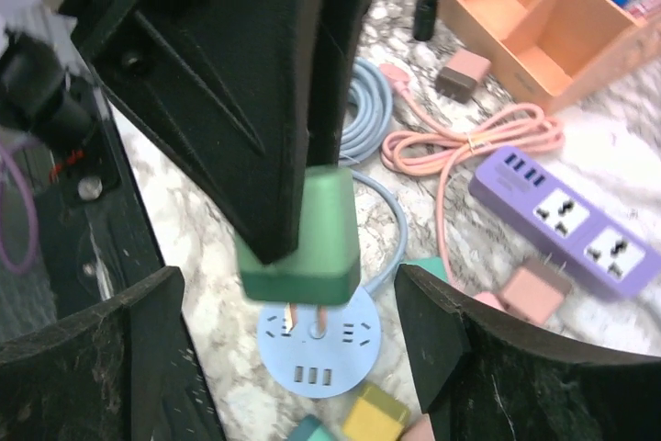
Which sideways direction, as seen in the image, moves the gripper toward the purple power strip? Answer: right
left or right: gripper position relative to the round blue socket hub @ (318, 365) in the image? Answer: left
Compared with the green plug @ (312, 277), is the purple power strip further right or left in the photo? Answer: right
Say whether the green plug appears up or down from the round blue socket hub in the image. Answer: up
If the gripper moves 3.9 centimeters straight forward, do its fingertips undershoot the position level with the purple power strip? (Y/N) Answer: Y
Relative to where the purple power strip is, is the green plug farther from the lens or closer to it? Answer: closer
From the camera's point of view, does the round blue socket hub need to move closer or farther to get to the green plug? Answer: closer
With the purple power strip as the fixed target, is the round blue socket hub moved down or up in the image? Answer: up
